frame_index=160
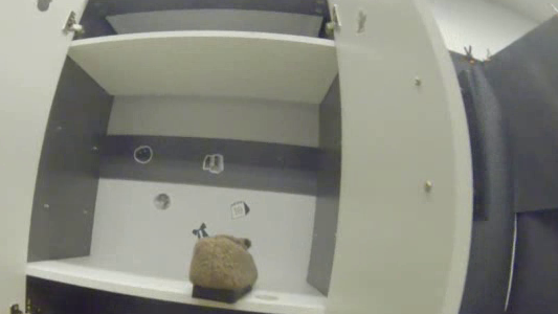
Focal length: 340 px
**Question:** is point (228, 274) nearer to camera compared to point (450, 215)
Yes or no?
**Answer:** No

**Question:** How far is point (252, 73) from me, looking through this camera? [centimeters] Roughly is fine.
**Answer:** The depth is 64 cm.

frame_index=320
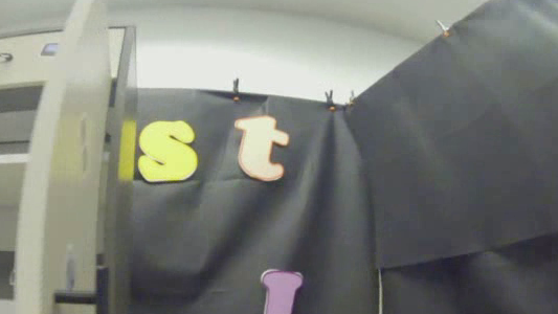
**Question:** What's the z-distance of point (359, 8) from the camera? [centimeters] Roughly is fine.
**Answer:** It's 199 cm away.

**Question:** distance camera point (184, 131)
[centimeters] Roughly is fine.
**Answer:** It's 106 cm away.

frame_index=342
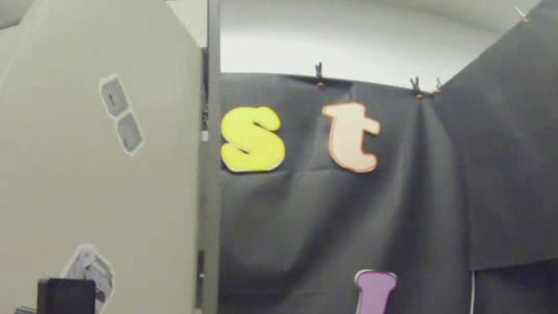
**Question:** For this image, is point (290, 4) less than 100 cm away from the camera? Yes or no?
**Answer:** No

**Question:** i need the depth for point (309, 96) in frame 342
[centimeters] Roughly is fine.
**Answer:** Approximately 110 cm.

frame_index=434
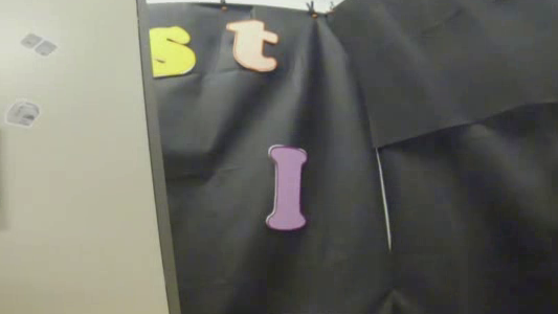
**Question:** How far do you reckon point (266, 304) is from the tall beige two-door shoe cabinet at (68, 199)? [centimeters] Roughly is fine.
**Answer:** Close to 80 cm.

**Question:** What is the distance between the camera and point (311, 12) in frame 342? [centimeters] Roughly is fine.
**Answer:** Close to 168 cm.

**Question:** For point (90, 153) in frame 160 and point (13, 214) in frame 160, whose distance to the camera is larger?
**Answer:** Point (90, 153) in frame 160, it's more distant.

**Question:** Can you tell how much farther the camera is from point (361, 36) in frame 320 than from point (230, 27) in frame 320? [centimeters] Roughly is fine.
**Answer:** Something like 31 cm.

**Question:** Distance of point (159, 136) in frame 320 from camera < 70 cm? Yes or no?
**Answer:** No

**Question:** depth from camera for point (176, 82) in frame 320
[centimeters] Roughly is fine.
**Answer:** Point (176, 82) in frame 320 sits about 120 cm away.

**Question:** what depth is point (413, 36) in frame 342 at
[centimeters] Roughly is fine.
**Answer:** Somewhere near 167 cm.

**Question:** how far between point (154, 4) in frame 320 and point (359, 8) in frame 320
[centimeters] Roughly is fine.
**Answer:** About 127 cm, straight-line.

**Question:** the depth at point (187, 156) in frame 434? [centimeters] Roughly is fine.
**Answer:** 96 cm from the camera.

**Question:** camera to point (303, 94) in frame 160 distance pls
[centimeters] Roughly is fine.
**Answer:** Approximately 73 cm.

